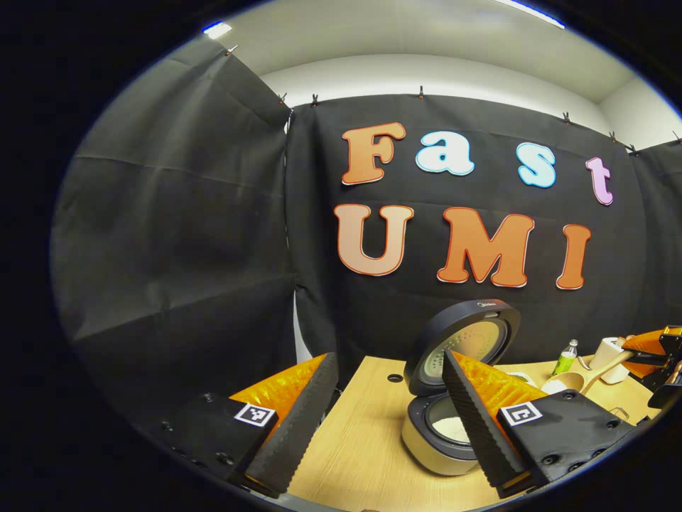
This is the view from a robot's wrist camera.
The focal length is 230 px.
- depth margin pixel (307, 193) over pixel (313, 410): 0.922 meters
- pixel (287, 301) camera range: 1.019 meters
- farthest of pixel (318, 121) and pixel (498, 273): pixel (318, 121)
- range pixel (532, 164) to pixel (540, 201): 0.188 meters
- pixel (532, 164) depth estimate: 0.606 meters
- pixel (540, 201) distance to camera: 0.609 meters
